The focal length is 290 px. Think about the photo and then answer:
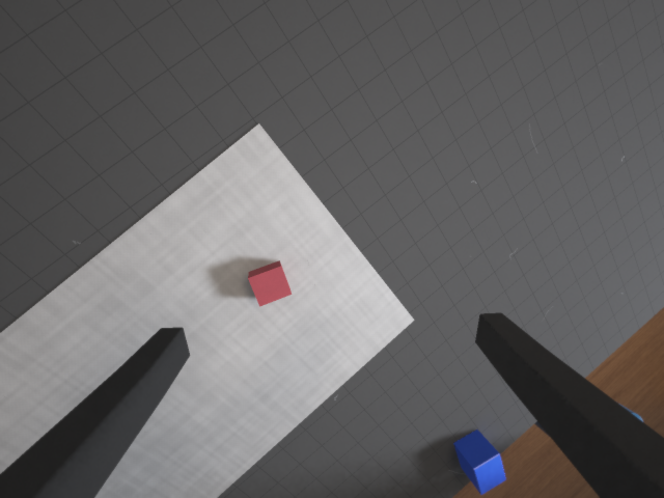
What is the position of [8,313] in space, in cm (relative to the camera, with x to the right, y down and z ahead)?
(-20.9, 4.2, 18.6)

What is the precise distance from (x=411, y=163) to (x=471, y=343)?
18.7cm

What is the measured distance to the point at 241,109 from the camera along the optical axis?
0.640 ft

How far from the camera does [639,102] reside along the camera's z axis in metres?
0.277

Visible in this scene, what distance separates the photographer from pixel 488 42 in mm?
228

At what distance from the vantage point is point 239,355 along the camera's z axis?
0.228 meters

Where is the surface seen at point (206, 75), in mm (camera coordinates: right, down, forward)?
(-81, -113, 186)

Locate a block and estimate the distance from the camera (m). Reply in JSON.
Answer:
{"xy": [269, 283], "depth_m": 0.205}

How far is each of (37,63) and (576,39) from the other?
0.396 m

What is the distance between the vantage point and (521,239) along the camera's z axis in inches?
10.79

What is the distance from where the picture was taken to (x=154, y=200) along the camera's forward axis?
0.193 metres

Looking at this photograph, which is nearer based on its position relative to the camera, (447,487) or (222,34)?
(222,34)

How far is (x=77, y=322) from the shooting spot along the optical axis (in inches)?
7.69

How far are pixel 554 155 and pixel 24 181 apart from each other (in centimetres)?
40.5

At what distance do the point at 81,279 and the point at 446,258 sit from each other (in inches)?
10.97

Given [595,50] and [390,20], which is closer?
[390,20]

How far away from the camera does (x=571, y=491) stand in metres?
1.426

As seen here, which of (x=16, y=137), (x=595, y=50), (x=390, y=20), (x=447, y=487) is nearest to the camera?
(x=16, y=137)
